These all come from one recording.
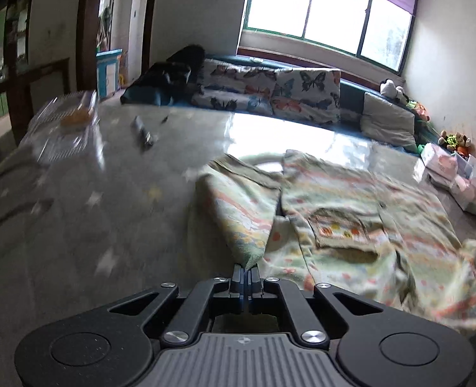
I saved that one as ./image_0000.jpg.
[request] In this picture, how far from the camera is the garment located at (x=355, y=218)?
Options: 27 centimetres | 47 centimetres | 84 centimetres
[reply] 27 centimetres
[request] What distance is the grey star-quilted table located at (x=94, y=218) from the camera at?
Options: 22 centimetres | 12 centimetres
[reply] 22 centimetres
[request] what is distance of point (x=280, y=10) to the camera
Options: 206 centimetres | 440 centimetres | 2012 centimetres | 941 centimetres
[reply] 206 centimetres
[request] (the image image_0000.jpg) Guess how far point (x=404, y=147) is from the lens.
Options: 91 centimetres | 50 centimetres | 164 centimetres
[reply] 164 centimetres
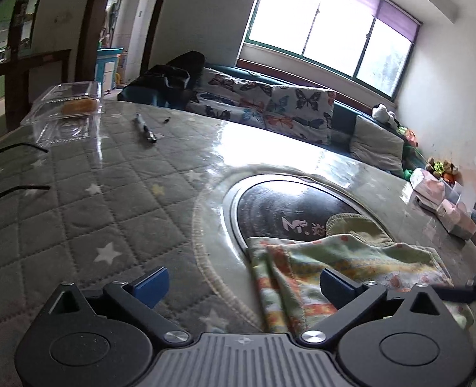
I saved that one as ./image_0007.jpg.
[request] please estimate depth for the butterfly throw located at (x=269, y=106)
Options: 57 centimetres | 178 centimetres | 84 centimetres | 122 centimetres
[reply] 178 centimetres
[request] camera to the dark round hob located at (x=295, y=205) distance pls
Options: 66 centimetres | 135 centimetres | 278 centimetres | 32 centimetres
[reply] 32 centimetres
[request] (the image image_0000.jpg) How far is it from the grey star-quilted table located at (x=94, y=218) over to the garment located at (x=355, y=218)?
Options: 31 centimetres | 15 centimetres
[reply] 31 centimetres
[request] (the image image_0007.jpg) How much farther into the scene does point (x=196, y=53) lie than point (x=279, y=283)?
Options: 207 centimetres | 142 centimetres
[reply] 142 centimetres
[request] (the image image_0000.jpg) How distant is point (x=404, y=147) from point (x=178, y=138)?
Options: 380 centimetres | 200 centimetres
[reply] 200 centimetres
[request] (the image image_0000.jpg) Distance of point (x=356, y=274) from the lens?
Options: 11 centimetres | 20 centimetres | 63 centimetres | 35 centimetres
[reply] 20 centimetres
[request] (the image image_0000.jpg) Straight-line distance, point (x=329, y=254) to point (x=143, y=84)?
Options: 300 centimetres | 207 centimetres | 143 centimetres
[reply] 143 centimetres
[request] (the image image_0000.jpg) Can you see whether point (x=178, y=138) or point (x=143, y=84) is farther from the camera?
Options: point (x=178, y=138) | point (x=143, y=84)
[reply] point (x=143, y=84)
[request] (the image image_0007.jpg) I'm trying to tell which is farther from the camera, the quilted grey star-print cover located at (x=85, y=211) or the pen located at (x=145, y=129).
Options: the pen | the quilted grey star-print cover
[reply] the pen
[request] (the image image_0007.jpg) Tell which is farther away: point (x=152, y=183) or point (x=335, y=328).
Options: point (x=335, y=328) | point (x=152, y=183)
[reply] point (x=152, y=183)
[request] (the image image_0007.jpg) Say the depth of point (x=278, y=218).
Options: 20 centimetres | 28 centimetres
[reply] 28 centimetres
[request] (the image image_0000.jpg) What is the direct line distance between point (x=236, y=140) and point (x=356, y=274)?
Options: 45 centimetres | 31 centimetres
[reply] 31 centimetres
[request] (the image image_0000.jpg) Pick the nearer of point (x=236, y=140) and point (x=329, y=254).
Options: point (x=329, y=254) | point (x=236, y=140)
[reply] point (x=329, y=254)
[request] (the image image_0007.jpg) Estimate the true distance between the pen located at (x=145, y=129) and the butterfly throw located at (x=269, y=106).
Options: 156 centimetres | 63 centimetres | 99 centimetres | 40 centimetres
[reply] 156 centimetres
